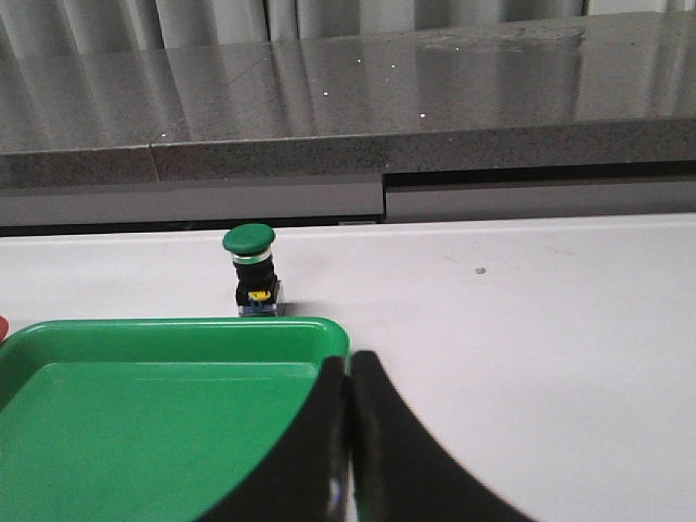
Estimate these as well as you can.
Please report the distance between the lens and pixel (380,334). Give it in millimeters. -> 402 millimeters
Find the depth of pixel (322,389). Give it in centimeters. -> 9.5 centimeters
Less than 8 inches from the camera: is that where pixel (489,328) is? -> no
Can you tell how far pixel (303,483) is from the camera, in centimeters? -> 6.9 centimeters
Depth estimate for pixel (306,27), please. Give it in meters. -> 1.013 meters
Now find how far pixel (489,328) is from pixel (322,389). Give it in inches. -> 12.7 inches
